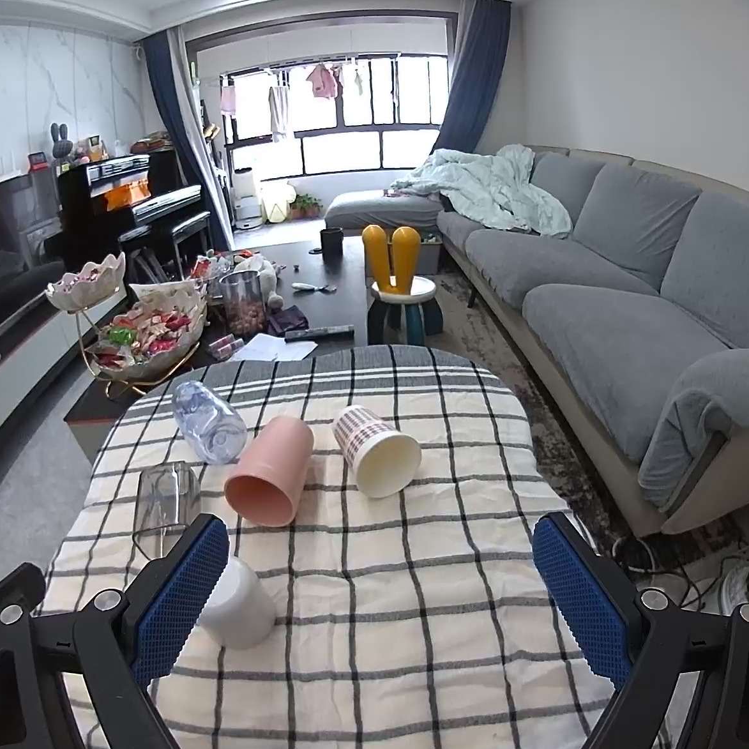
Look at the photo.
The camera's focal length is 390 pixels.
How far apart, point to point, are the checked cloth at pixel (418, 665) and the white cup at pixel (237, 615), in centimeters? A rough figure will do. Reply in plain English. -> As the crow flies, the checked cloth at pixel (418, 665) to the white cup at pixel (237, 615) is 14 cm.
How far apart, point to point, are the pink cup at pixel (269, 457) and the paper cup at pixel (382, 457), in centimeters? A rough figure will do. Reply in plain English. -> As the crow flies, the pink cup at pixel (269, 457) to the paper cup at pixel (382, 457) is 11 cm.
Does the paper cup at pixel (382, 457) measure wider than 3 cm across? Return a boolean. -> true
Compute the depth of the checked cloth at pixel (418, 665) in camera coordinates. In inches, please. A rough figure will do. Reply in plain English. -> The camera is separated from the checked cloth at pixel (418, 665) by 10 in.
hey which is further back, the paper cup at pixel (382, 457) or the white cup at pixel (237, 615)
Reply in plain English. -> Between the paper cup at pixel (382, 457) and the white cup at pixel (237, 615), the greater distance from the camera belongs to the paper cup.
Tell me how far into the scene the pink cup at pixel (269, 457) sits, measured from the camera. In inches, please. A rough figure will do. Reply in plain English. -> Relative to the camera, the pink cup at pixel (269, 457) sits at a depth of 14 in.
